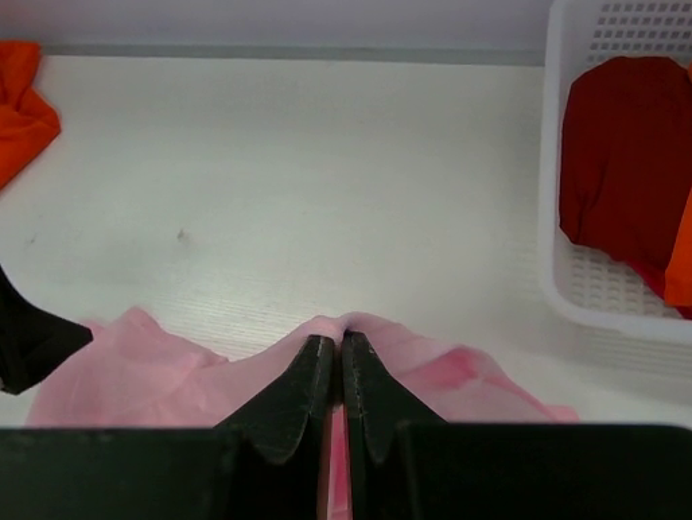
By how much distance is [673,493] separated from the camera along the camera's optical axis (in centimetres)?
3.0

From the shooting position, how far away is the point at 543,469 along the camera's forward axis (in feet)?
0.103

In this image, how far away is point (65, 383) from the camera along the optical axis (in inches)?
20.08

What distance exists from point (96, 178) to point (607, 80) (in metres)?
0.580

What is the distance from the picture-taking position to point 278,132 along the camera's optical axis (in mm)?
632

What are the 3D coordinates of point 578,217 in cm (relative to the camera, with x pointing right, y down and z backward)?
(21.1, -3.8, -48.4)

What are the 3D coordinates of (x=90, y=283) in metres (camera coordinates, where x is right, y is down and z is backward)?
(-0.287, 0.027, -0.588)

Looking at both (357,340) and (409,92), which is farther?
(409,92)

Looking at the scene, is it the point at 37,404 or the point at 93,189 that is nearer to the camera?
the point at 37,404

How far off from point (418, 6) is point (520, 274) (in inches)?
12.91

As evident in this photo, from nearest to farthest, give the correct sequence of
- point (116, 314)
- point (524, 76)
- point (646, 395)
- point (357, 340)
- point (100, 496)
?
1. point (100, 496)
2. point (357, 340)
3. point (646, 395)
4. point (116, 314)
5. point (524, 76)

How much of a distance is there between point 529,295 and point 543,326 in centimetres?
3.2

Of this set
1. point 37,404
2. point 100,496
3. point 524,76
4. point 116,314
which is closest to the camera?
point 100,496

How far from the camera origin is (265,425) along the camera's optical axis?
0.080 meters

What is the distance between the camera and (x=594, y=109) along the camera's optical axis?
0.498m

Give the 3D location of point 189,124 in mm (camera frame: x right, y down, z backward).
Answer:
(-195, -168, -657)

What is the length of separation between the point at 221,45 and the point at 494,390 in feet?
1.855

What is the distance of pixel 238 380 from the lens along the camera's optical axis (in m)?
0.437

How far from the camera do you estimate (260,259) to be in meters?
0.569

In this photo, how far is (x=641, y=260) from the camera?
465 millimetres

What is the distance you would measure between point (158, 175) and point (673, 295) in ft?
1.802

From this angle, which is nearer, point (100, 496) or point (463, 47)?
point (100, 496)

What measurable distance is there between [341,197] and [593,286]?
0.883 feet
